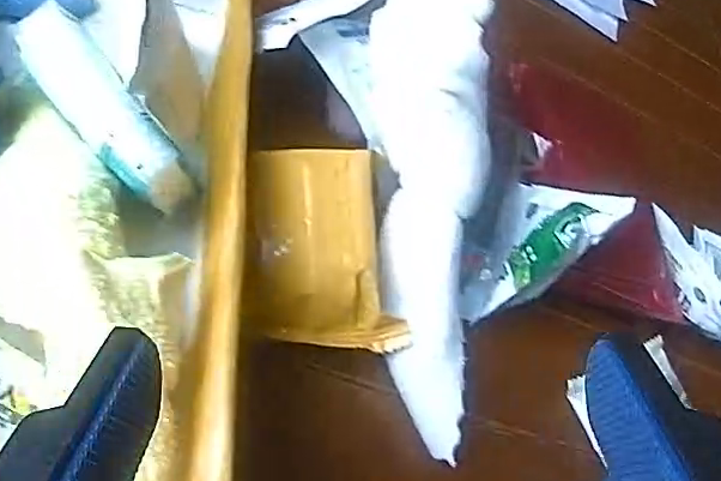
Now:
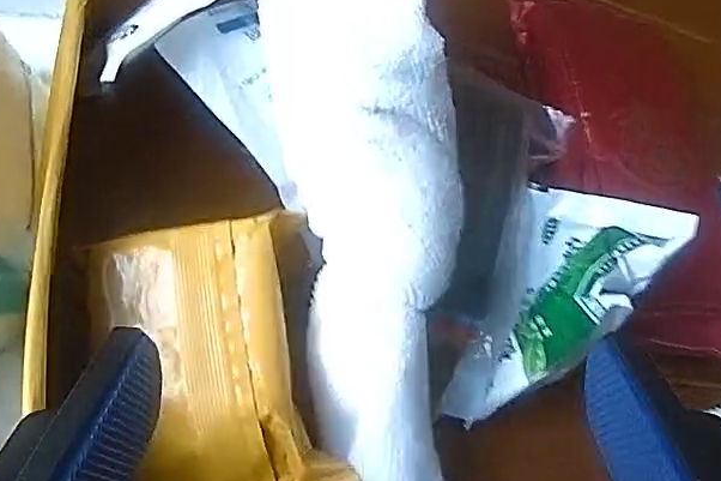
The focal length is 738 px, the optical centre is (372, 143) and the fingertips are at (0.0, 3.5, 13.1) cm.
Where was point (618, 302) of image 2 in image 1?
[580, 238]
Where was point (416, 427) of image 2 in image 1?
[452, 301]
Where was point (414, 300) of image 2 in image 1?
[461, 211]
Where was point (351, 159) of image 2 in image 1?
[430, 122]
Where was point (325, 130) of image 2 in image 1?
[410, 101]
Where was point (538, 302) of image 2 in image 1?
[526, 241]
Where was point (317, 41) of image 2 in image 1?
[409, 47]
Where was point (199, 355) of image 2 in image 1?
[319, 229]
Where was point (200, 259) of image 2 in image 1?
[325, 169]
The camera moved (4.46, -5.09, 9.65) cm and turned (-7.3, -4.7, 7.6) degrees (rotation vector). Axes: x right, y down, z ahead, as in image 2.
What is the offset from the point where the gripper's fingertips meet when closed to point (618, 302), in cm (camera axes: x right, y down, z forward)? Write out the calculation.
In image 1: (580, 238)
Lens distortion: significant, but it mostly cancels in the depth
Without the rotation = (580, 238) rotated by (7.3, 4.7, -7.6) degrees = (650, 112)
Disparity in y = 112 - 302 = -190 px
Pixels from centre = 112 - 143 = -31 px
Depth = (focal length * move down - pixels from centre * move ahead) / disparity = (738 * (-5.09) - (-31) * 9.65) / (-190) = (-3756.42 - (-299.15)) / (-190) = -3457.27 / (-190) = 18.2 cm
Right of the camera ~ 6.4 cm
Down from the camera ~ 4.2 cm
From the fingertips = (right, down, depth) - fingertips = (6.4, 4.2, 18.2) - (0.0, 3.5, 13.1) = (6.4, 0.7, 5.1) cm
If I closed now, would that point be between the fingertips? no
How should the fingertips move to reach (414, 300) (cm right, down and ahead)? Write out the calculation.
In image 1: (461, 211)
Lens distortion: small
Without the rotation = (461, 211) rotated by (7.3, 4.7, -7.6) degrees = (525, 101)
Disparity in y = 101 - 300 = -199 px
Pixels from centre = 101 - 143 = -42 px
Depth = (focal length * move down - pixels from centre * move ahead) / disparity = (738 * (-5.09) - (-42) * 9.65) / (-199) = (-3756.42 - (-405.3)) / (-199) = -3351.12 / (-199) = 16.8 cm
Right of the camera = (x - centre x) * depth / focal length = (414 - 372) * 16.8 / 738 = 1.0 cm
Down from the camera = (y - centre y) * depth / focal length = (300 - 143) * 16.8 / 738 = 3.6 cm
From the fingertips = (right, down, depth) - fingertips = (1.0, 3.6, 16.8) - (0.0, 3.5, 13.1) = (1.0, 0.1, 3.7) cm
If I closed now, would that point be between the fingertips? no
